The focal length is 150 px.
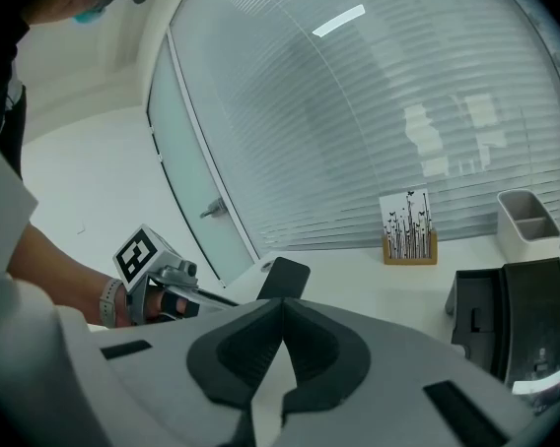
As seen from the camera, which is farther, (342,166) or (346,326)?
(342,166)

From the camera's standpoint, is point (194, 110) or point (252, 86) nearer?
point (252, 86)

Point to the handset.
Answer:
(283, 277)

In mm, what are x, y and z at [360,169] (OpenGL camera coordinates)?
(179, 120, -297)

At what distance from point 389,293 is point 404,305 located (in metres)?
0.033

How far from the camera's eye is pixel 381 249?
303 millimetres

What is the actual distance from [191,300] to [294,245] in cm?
41.2

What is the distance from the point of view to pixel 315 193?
0.389 metres

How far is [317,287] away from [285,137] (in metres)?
0.377

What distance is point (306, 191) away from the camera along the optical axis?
402mm

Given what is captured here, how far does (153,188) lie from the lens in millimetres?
1087

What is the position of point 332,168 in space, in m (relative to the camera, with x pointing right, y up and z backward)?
(0.126, 0.131, -0.333)

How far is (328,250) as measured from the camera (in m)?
0.407

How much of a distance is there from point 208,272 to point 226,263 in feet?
1.635

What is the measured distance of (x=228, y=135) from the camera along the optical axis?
1.571 ft

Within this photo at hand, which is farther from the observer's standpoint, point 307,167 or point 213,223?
point 213,223

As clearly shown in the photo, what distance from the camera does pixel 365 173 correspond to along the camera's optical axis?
0.965ft

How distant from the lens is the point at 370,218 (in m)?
0.327
